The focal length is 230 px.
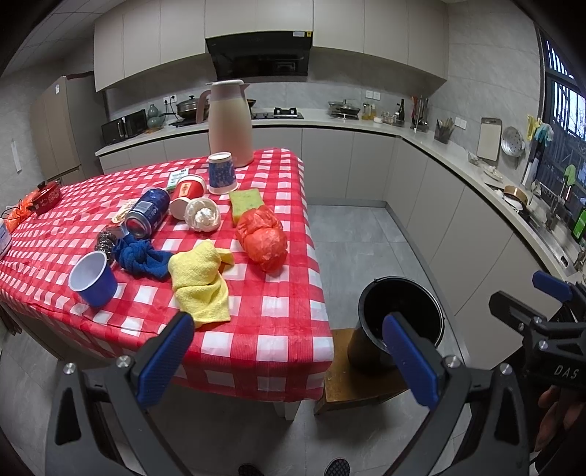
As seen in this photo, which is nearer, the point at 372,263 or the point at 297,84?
the point at 372,263

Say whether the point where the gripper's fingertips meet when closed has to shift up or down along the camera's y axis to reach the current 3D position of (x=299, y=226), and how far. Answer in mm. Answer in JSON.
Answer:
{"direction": "up", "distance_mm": 77}

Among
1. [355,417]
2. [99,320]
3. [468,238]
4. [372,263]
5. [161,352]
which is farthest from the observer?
[372,263]

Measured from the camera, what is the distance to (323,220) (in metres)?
1.933

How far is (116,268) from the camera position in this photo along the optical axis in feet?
1.019

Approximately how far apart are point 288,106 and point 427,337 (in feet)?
7.377

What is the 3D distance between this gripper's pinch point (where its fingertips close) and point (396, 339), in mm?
66

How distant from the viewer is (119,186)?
584mm

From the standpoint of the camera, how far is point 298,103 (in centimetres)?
191.5

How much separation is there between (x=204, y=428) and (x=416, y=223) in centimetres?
190.8

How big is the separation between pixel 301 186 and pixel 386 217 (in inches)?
68.55

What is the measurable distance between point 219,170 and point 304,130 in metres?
1.426

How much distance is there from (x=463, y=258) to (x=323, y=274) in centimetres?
92.0

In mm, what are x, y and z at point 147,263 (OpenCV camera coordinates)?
(-215, 21, 301)

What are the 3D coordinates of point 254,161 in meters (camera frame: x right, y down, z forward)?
(-0.096, -0.271, 0.647)

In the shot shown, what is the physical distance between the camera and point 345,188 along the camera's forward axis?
1.984 m

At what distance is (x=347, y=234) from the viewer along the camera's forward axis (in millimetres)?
1789

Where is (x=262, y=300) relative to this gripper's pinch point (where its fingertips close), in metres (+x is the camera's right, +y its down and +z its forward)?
(-0.029, 0.028, 0.145)

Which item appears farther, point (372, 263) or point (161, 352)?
point (372, 263)

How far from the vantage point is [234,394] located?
0.243 metres

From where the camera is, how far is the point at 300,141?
1679 millimetres

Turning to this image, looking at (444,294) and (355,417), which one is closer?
(355,417)

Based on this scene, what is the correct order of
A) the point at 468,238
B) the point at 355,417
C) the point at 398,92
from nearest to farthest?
the point at 355,417 < the point at 468,238 < the point at 398,92

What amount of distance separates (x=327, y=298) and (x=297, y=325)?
1120mm

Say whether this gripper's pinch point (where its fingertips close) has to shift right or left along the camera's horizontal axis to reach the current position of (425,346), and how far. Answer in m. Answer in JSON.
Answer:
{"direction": "right", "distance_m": 0.059}

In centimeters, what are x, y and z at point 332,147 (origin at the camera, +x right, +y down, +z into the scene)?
(39.0, -86.1, 170.9)

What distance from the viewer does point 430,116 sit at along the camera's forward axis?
1716 mm
